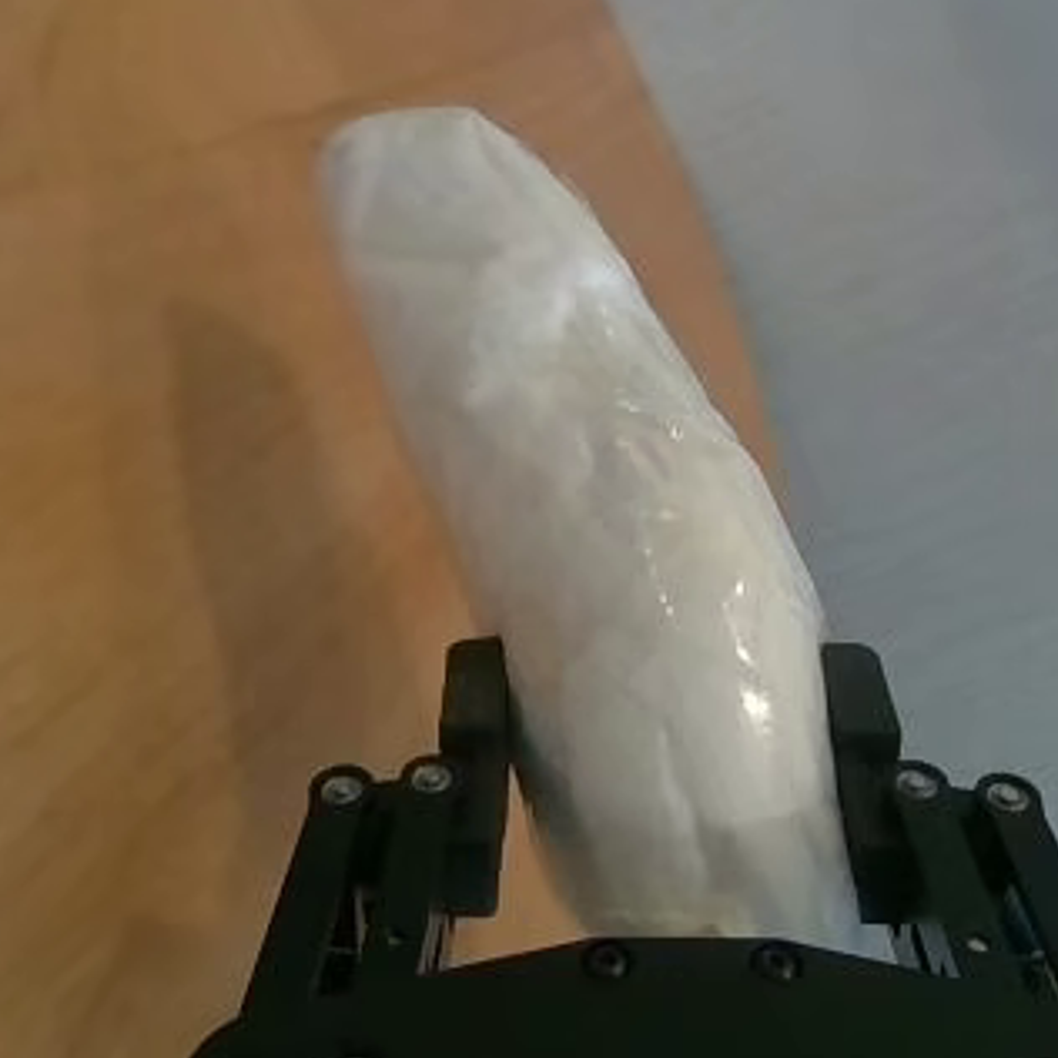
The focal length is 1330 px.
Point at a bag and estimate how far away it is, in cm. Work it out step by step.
Location: (577, 507)
Edge pixels: (469, 588), (769, 482)
Size in the image = √((769 - 469)² + (588 - 482)²) = 318 px
Actual size ≈ 4.2 cm
Distance from the camera = focal length × actual size / size in the image = 1330 × 4.2 / 318 = 17.6 cm
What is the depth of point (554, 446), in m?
0.17
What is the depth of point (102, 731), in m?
0.18
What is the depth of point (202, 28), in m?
0.27
